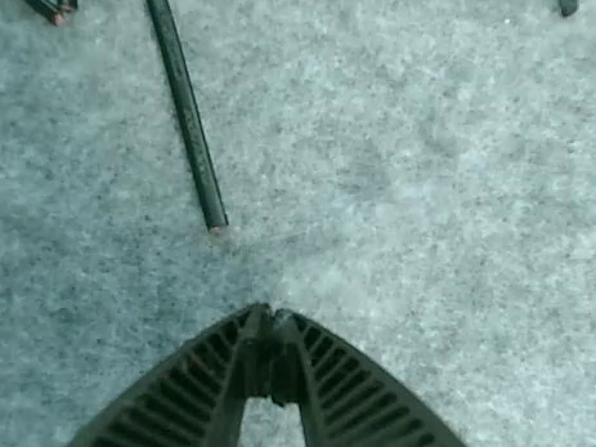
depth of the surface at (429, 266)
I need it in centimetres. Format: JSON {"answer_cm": 14.4}
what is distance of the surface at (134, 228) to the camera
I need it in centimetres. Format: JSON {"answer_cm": 14.3}
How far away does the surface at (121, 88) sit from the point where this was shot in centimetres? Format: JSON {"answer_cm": 14.8}
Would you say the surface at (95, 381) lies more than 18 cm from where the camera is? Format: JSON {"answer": false}
